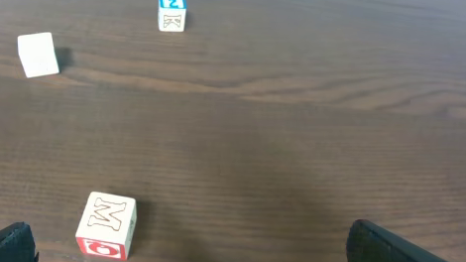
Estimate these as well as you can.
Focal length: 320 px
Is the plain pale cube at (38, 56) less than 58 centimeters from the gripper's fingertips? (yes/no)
Yes.
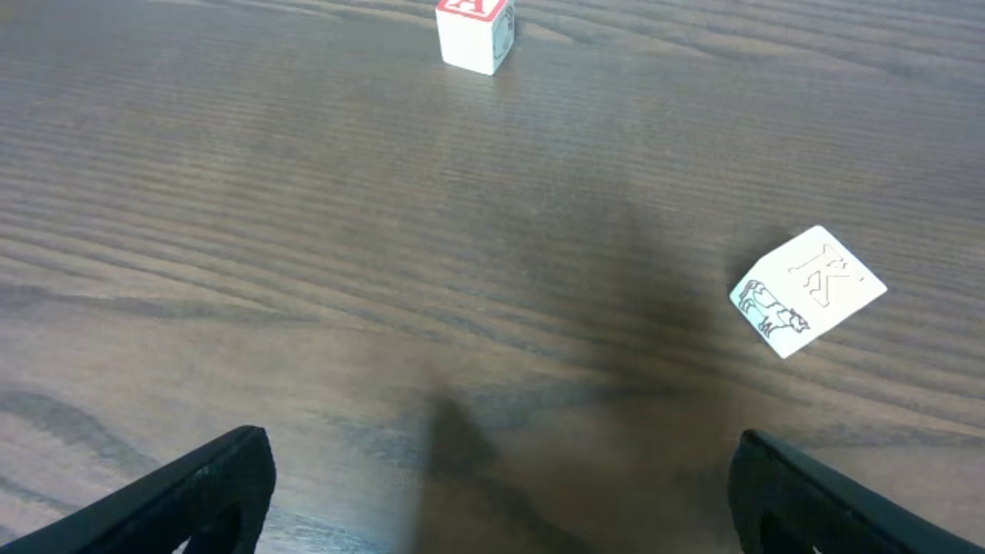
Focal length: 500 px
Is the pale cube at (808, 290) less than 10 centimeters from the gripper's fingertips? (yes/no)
No.
